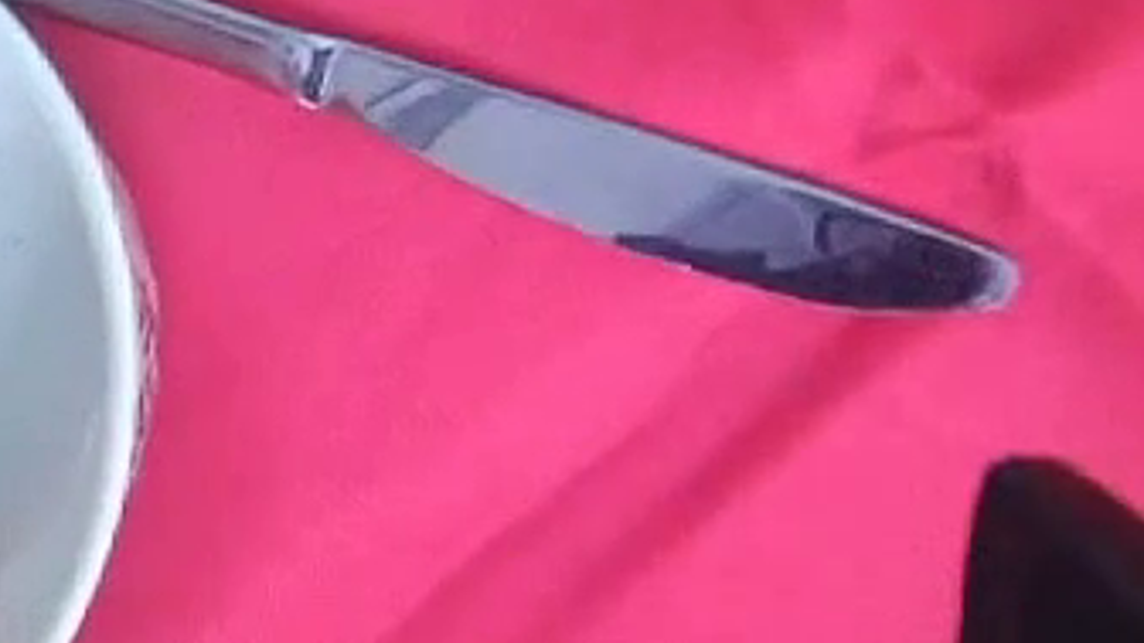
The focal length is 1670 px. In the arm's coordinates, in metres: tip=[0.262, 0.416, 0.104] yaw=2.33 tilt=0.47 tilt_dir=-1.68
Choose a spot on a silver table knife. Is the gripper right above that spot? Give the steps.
Silver table knife: pixel (645, 192)
Where the gripper would land: (709, 340)
Offset right in the image ~ -0.010 m
Offset up in the image ~ 0.020 m
Image right, in the arm's axes = (cos(yaw), sin(yaw)) = (cos(2.33), sin(2.33)) = (-0.688, 0.725)
Image up, in the arm's axes = (-sin(yaw), cos(yaw)) = (-0.725, -0.688)
Move = offset right * image right + offset up * image up = -0.010 * (-0.688, 0.725) + 0.020 * (-0.725, -0.688) = (-0.008, -0.021) m
New position = tip + move = (0.262, 0.416) + (-0.008, -0.021) = (0.254, 0.395) m
Distance to move = sqrt((-0.008)**2 + (-0.021)**2) = 0.022 m
Lined up (within 0.02 m)? 0.022 >= 0.02, so no
